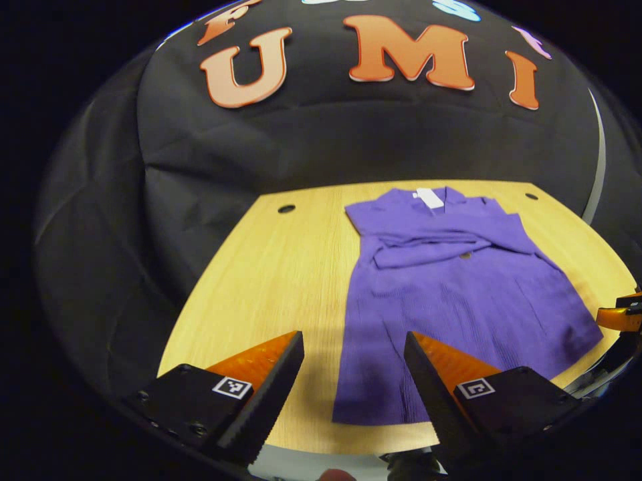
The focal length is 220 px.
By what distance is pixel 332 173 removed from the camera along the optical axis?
67.3 centimetres

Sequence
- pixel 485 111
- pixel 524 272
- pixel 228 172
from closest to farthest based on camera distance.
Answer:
1. pixel 524 272
2. pixel 485 111
3. pixel 228 172

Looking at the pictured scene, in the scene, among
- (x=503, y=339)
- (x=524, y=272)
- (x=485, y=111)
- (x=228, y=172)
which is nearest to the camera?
(x=503, y=339)

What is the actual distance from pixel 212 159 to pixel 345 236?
1.830 feet

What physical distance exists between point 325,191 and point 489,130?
2.042ft

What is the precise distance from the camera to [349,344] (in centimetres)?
24.1

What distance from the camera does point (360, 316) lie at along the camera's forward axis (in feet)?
0.906

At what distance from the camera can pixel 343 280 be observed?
34.9cm

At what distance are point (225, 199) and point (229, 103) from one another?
41.5 centimetres

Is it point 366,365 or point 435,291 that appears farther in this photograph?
point 435,291

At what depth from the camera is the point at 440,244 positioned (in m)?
0.356

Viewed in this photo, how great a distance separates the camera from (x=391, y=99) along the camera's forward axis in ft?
1.437

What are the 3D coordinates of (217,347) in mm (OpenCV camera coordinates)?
(-173, 188, 273)

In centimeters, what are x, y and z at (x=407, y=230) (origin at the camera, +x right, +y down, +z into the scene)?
(17.2, -2.4, 40.1)

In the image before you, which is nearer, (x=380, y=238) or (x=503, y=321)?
(x=503, y=321)

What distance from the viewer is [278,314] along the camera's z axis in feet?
1.030

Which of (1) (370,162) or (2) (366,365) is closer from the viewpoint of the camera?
(2) (366,365)

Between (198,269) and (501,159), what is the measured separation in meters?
1.334

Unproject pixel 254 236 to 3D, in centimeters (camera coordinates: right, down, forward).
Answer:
(-17.7, -1.2, 54.7)

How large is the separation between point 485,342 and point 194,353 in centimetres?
43.5

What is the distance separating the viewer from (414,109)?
446 millimetres

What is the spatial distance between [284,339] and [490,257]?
37.5 centimetres

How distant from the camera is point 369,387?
181 mm
